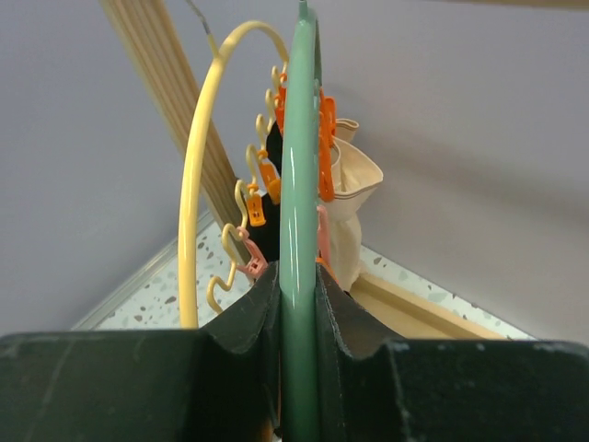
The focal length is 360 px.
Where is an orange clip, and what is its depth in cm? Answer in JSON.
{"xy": [254, 202], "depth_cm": 36.2}
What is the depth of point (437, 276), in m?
0.641
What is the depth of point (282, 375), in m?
0.107
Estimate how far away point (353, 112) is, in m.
0.513
